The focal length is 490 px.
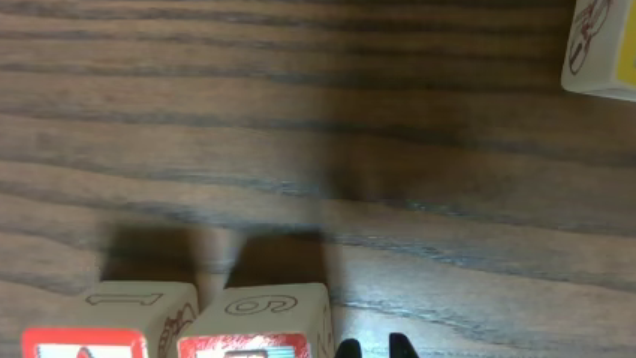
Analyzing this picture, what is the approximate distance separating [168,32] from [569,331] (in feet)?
0.43

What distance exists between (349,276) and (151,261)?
2.18 inches

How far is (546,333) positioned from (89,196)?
131 mm

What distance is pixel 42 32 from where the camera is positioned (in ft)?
0.44

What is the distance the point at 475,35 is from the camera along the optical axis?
0.388 ft

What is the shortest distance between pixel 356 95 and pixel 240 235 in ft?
0.16

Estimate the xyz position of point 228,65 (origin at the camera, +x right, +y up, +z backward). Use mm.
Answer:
(-23, 29, -129)

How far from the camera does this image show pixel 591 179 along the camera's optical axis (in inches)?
4.66

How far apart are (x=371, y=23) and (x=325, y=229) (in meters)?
0.05

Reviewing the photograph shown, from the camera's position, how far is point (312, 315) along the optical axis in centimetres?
11.3

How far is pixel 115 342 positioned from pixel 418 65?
96 mm

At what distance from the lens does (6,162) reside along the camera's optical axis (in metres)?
0.14

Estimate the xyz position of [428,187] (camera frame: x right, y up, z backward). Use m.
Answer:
(0.029, -0.002, -0.125)

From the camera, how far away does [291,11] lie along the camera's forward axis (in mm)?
124

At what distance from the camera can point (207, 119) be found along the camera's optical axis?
13.1 cm

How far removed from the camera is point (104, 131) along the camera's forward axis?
0.447 feet

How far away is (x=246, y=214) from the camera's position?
133mm

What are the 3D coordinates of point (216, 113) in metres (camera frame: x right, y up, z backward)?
(-0.026, 0.017, -0.131)
